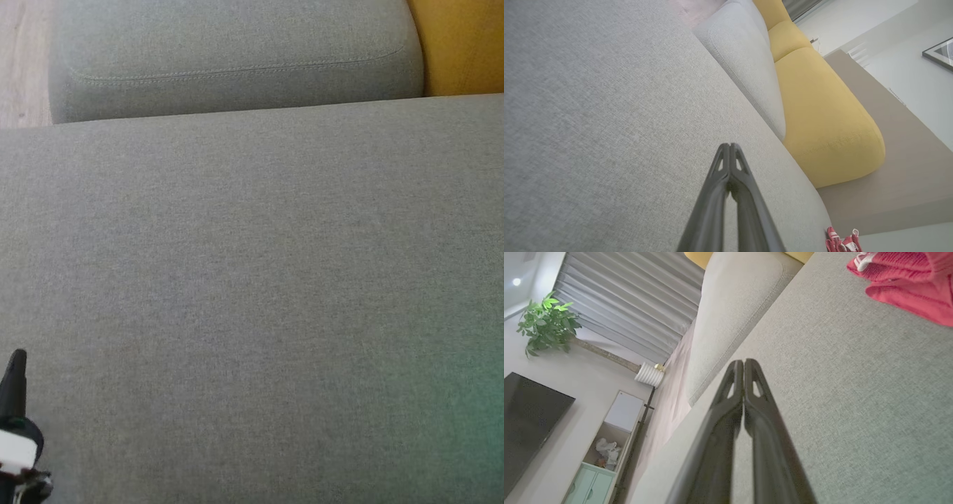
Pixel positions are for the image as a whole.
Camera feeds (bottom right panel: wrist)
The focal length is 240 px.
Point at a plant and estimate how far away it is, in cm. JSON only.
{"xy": [547, 325], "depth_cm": 307.5}
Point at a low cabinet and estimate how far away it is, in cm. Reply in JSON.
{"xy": [610, 446], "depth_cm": 256.0}
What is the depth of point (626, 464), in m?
2.529
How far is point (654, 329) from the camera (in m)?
4.202
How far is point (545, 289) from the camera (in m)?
3.692
